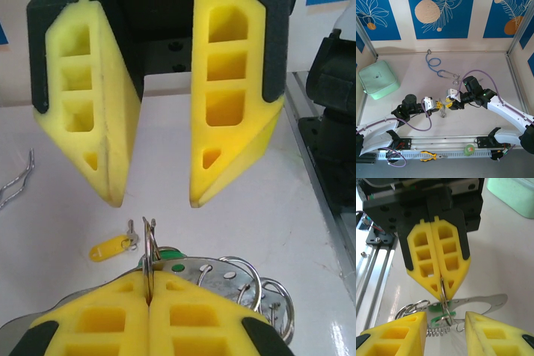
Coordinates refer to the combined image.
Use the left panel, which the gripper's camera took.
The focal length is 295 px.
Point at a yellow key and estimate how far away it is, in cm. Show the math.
Location: (112, 248)
Edge pixels: (95, 261), (134, 232)
Apparent span = sqrt((134 - 95)^2 + (261 - 232)^2) = 49 px
Actual span ≈ 5.4 cm
Distance from the camera = focal length * actual span / apparent span = 295 * 5.4 / 49 = 32.5 cm
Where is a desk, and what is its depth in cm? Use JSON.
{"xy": [56, 292], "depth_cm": 29.6}
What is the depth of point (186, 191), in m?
0.38
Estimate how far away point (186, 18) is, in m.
0.12
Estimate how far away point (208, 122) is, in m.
0.09
